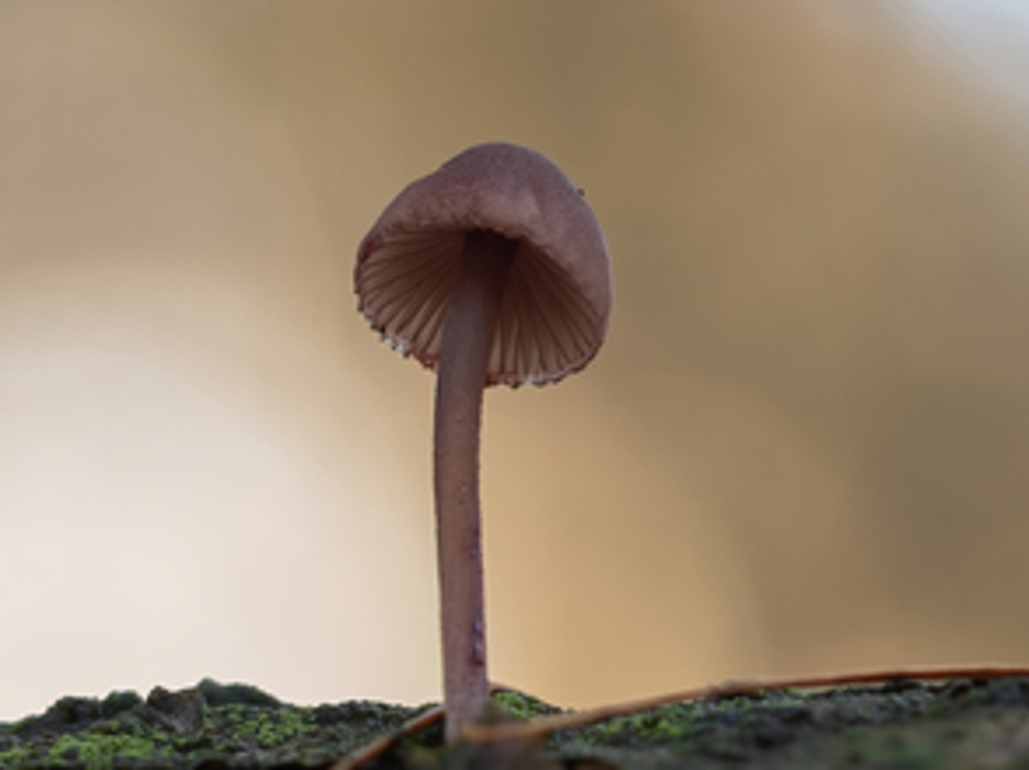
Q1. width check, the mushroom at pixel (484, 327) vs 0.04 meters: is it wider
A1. Nope.

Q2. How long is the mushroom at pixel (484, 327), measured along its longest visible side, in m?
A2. Estimated 0.062 meters.

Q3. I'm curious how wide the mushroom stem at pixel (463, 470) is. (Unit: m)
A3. Around 0.004 meters, I'd say.

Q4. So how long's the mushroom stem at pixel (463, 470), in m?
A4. 0.051 meters or so.

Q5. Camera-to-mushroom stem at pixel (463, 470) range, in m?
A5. It's about 0.156 meters away.

